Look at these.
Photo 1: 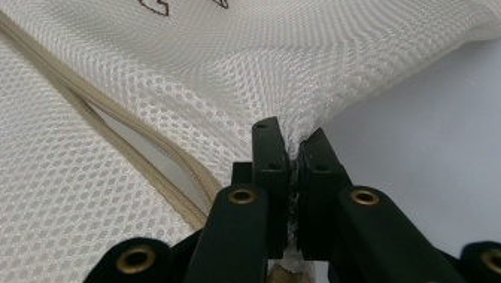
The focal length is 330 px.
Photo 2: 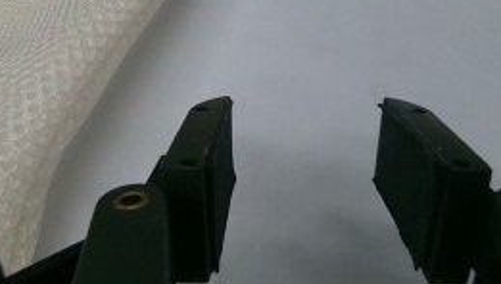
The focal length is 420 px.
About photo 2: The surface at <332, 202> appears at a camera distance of 12.5 centimeters.
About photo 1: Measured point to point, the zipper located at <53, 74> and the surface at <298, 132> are 15.5 centimeters apart.
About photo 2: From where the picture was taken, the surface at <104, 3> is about 15.7 centimeters away.
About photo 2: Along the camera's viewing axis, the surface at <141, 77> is 16.2 centimeters out.
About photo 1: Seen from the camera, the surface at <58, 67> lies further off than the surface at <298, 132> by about 8.3 centimeters.
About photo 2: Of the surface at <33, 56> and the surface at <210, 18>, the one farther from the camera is the surface at <210, 18>.
